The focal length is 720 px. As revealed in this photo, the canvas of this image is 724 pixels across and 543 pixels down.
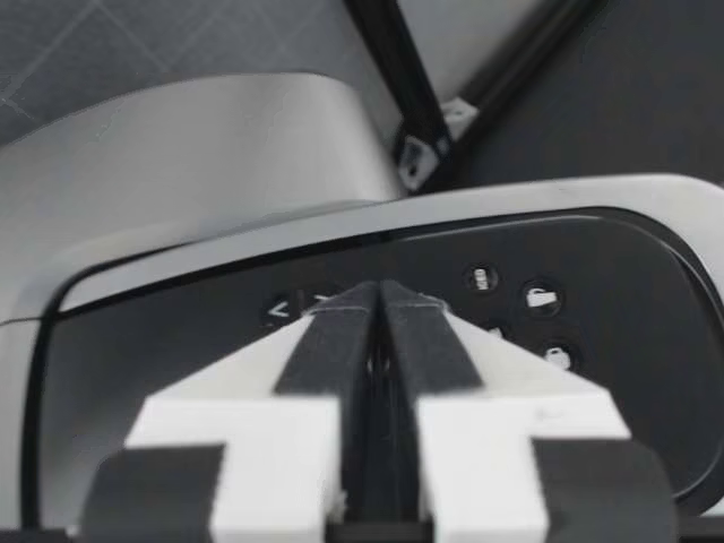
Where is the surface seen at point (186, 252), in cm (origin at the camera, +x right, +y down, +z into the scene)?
(-5.5, -0.4, 19.9)

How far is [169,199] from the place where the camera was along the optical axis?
0.724 feet

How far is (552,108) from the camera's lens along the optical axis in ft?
1.705

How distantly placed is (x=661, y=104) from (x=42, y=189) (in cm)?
41.3

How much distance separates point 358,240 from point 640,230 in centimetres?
7.3

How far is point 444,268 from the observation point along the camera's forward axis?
184 millimetres

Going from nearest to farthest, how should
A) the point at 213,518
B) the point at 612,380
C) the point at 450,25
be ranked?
the point at 213,518
the point at 612,380
the point at 450,25

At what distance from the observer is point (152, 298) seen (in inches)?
7.71

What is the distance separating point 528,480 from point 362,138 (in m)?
0.194

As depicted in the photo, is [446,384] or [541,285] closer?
[446,384]

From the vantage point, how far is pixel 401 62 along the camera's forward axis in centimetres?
39.9

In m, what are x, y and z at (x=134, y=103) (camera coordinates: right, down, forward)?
(-0.083, -0.054, 0.239)

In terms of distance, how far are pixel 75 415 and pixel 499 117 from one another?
1.309 ft

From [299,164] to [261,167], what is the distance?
0.012m

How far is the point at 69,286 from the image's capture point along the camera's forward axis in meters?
0.209

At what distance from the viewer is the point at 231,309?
0.189m

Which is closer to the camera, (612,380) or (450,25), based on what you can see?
(612,380)

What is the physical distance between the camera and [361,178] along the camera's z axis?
22.3 centimetres

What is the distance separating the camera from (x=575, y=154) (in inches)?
19.88

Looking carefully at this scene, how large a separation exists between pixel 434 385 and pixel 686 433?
0.113 meters

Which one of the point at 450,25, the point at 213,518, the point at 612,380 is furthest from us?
the point at 450,25

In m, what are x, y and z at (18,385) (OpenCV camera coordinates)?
(-0.101, 0.033, 0.199)

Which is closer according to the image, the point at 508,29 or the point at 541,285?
the point at 541,285
